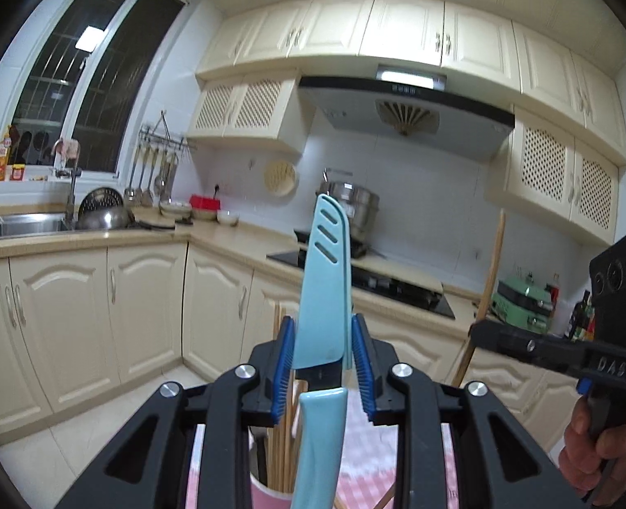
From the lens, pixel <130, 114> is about 104.5 cm away.
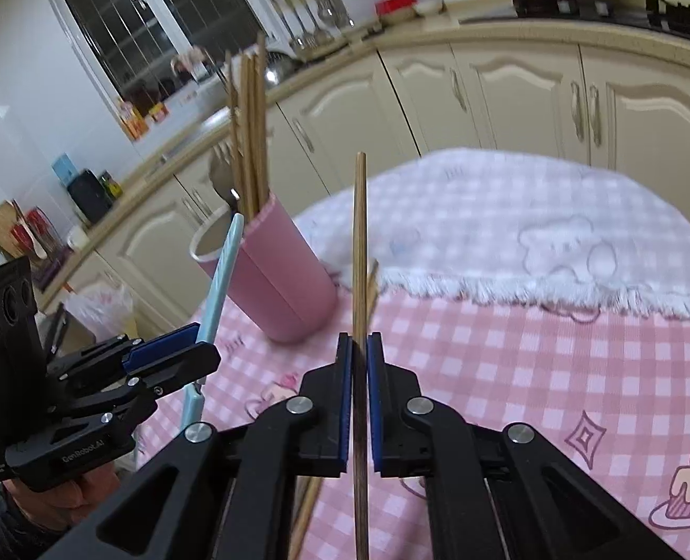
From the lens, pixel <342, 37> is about 135.0 cm away.
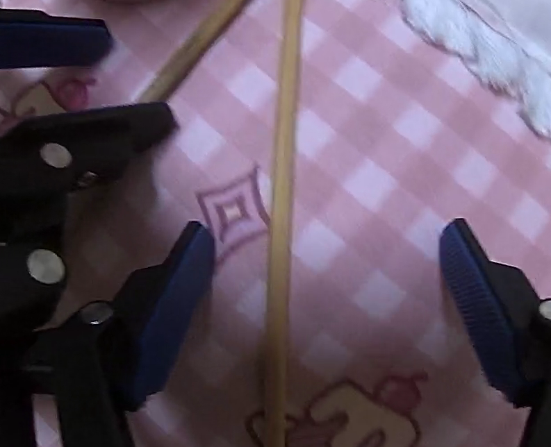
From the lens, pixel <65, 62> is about 12.7 cm away.
